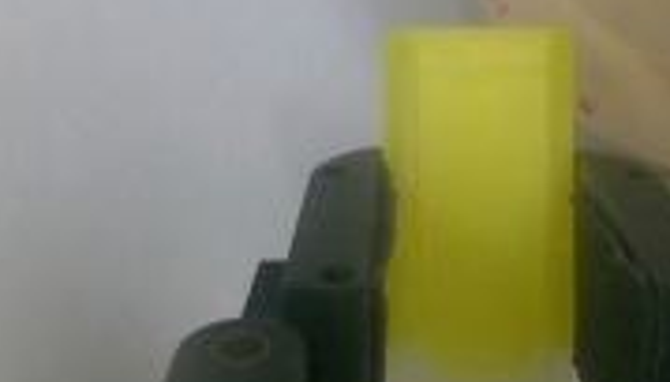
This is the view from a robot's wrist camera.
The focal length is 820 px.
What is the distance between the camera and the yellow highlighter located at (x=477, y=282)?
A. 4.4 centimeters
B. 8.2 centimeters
B

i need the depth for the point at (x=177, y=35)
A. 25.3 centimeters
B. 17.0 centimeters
B

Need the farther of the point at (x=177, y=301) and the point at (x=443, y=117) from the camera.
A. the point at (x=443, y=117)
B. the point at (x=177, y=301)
B

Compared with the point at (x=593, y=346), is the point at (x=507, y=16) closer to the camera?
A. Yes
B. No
B

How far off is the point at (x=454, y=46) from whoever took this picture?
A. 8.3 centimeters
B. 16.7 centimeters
A

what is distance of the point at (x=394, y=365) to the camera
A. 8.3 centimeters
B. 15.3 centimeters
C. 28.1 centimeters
A

